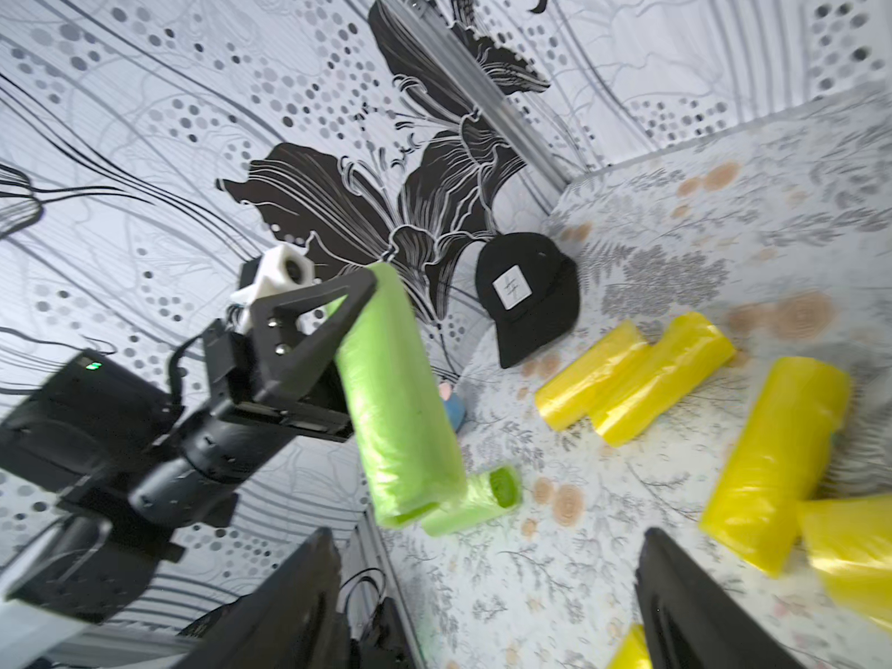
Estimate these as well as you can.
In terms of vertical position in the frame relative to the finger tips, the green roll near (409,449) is further up.
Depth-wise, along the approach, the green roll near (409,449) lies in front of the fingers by 83 mm.
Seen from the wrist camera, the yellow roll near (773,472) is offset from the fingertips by 181 mm to the right.
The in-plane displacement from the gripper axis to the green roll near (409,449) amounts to 41 mm to the left and 45 mm down.
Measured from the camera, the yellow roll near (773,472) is 239 mm away.
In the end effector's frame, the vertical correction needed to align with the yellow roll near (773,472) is 93 mm down.
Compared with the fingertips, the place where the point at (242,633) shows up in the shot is lower.
